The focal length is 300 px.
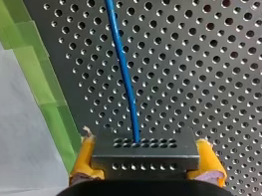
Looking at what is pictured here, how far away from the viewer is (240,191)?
0.455 meters

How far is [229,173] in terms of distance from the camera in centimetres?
43.7

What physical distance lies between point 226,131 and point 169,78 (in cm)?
11.1

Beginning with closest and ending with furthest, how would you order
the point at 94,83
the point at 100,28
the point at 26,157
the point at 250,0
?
the point at 250,0 → the point at 100,28 → the point at 94,83 → the point at 26,157

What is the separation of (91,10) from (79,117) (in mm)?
147

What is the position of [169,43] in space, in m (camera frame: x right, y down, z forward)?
(0.044, -0.064, 0.350)

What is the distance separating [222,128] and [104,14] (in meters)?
0.213

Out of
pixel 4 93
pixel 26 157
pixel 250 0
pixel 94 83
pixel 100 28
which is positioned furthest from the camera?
pixel 26 157

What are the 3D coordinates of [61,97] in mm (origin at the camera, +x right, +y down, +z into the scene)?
(-93, -1, 403)

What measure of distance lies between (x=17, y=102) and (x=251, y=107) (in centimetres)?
31.3

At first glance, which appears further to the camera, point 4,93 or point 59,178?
point 59,178

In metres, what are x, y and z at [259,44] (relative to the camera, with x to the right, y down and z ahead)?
(0.146, -0.061, 0.339)

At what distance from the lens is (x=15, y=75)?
0.396 meters

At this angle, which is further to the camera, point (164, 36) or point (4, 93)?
point (4, 93)

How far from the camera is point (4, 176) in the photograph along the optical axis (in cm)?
51.0

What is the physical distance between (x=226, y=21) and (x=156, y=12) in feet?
0.259

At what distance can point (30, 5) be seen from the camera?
34.7 centimetres

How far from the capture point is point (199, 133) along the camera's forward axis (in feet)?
1.341

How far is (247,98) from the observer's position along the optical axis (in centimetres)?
37.3

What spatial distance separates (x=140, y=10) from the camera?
0.335 m

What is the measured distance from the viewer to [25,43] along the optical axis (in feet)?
1.215

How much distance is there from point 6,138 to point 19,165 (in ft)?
0.179

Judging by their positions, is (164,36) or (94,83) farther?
(94,83)
